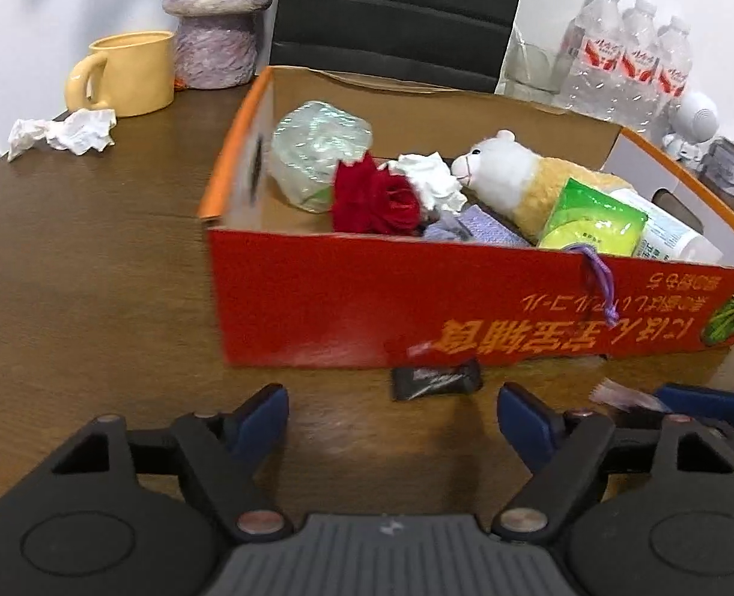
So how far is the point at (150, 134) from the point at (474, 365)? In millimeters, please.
344mm
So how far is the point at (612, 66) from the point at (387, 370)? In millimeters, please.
535mm
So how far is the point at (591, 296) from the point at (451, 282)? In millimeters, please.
67mm
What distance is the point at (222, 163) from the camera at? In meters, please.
0.166m
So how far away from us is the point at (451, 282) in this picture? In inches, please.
6.2in
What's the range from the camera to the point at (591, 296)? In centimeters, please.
17.4cm
